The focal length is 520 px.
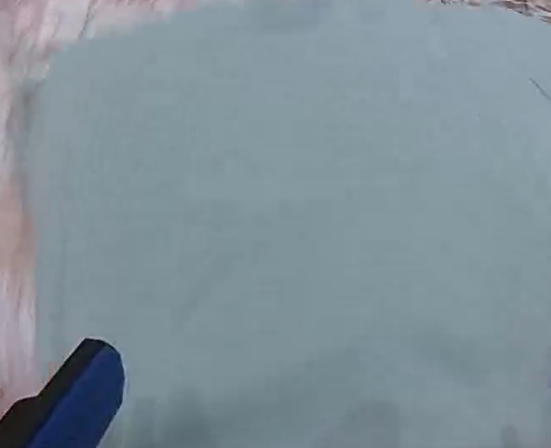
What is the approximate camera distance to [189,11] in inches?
10.38

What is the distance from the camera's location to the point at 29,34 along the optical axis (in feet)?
0.840

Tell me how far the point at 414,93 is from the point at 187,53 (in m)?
0.117

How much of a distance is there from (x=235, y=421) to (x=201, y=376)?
0.018 metres

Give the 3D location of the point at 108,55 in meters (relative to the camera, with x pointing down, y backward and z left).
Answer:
(-0.083, -0.242, 0.085)

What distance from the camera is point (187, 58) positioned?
0.245 meters

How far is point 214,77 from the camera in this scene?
0.791 ft

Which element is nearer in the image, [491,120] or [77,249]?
[77,249]

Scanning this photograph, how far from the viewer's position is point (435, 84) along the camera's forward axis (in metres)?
0.257

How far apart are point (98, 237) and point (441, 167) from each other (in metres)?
0.152

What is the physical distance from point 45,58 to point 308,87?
139 millimetres

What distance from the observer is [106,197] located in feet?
0.647

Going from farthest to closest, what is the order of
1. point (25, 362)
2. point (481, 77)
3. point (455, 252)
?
point (481, 77)
point (455, 252)
point (25, 362)

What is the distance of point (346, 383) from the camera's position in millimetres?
171

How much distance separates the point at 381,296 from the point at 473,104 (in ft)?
0.408

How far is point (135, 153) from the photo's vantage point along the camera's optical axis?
21.0 cm

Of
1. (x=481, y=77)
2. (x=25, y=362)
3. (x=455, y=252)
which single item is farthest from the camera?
(x=481, y=77)

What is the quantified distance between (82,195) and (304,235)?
3.52 inches

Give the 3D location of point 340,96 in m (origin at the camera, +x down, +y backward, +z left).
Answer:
(-0.063, -0.249, -0.031)

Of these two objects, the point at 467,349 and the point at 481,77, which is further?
the point at 481,77

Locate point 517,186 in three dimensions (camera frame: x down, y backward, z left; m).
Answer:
(-0.017, -0.226, -0.114)

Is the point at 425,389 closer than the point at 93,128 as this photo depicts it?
Yes

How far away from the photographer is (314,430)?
16.0 centimetres
